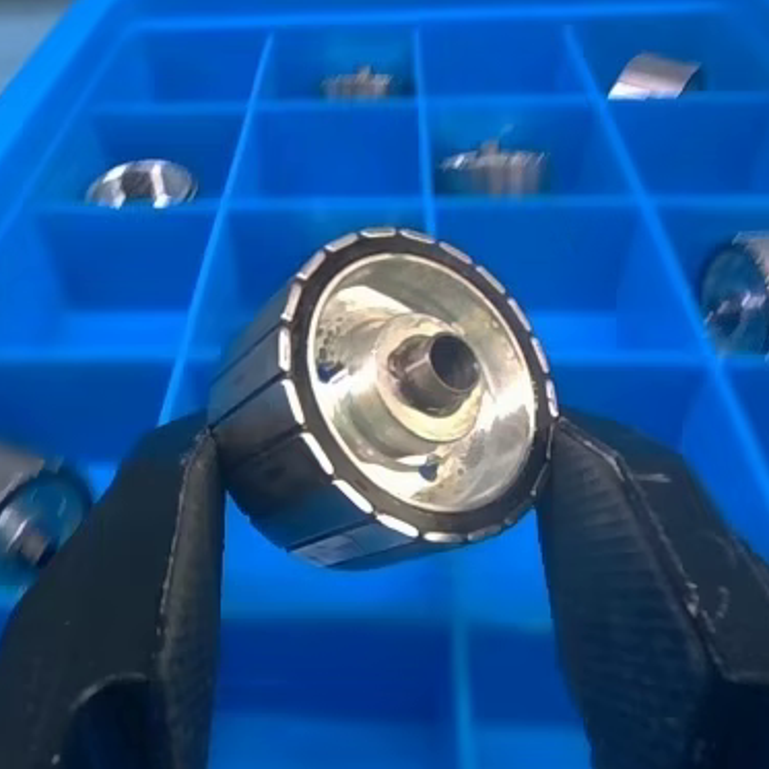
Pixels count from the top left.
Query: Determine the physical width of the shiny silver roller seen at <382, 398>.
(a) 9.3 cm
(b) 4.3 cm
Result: b
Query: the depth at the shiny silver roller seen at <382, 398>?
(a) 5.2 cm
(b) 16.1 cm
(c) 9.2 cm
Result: c
